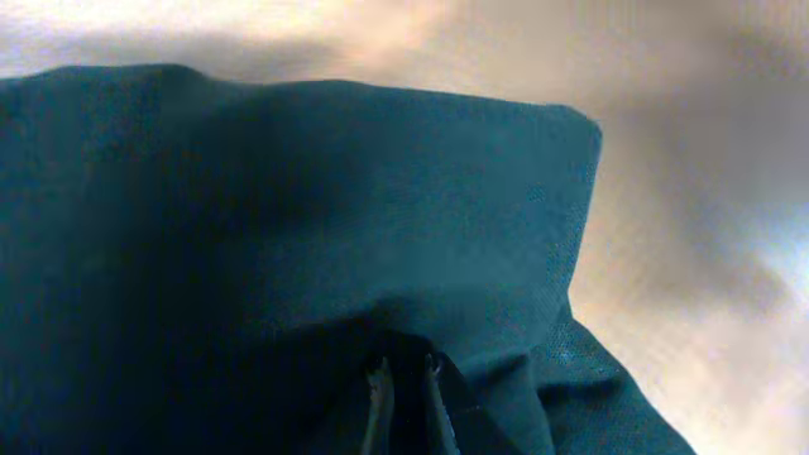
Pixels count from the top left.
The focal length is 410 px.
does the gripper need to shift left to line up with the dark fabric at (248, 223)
Yes.
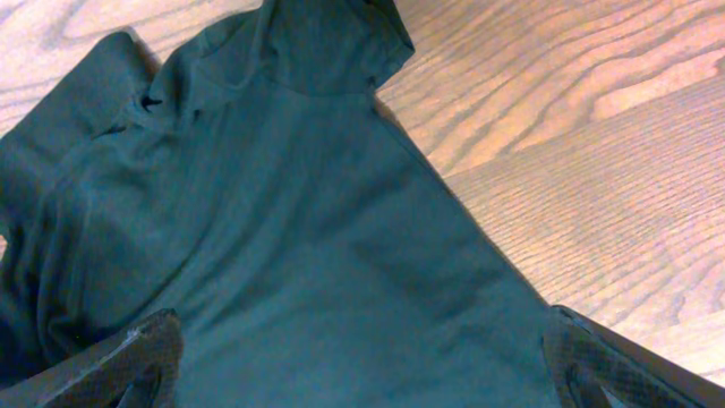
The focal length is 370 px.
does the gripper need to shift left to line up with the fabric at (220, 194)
Yes.
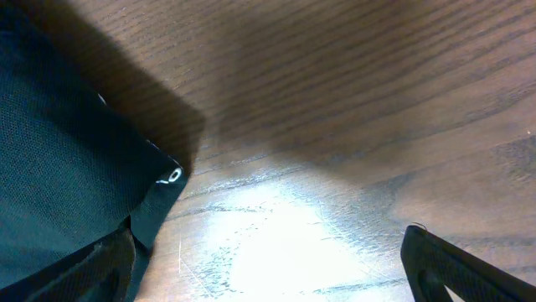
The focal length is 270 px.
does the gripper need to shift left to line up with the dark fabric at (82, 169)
Yes.
